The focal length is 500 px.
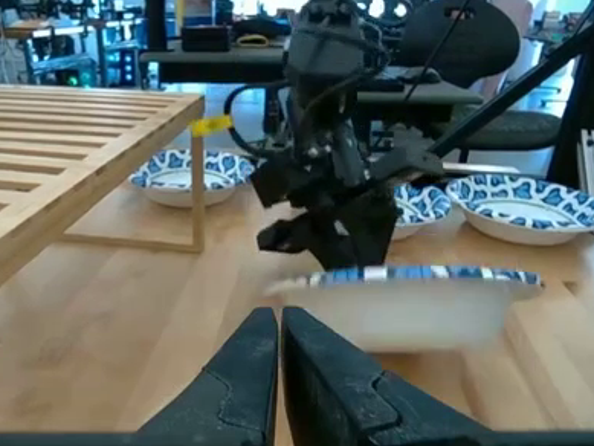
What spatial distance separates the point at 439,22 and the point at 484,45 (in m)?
0.17

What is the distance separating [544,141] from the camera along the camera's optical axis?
1.47 m

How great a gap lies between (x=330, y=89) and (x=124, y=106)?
17.4 centimetres

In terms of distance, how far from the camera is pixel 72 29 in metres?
3.49

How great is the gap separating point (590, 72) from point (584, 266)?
0.28 metres

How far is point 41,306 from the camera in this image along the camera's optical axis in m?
0.42

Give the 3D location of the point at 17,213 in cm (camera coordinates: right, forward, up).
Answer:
(-11.9, 19.8, 0.4)

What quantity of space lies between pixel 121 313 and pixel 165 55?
2.720 ft

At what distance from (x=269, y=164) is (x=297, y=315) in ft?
1.05

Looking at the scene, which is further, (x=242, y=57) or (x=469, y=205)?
(x=242, y=57)

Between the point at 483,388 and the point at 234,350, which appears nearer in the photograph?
the point at 234,350

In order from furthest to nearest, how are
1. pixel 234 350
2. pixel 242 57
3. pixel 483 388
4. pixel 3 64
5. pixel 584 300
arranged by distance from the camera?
pixel 3 64
pixel 242 57
pixel 584 300
pixel 483 388
pixel 234 350

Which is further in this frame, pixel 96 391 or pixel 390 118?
pixel 390 118

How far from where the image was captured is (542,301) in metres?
0.51

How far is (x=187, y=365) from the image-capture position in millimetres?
373

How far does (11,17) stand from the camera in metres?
3.35

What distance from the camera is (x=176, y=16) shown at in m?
1.24

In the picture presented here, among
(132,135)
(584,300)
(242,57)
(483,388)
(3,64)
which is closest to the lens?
(132,135)

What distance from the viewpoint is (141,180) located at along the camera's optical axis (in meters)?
0.67

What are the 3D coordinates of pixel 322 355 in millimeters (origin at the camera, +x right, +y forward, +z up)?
(4, 79, -21)

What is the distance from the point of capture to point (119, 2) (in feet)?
13.63

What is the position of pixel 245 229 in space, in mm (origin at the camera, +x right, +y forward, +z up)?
(-67, 620, -9)
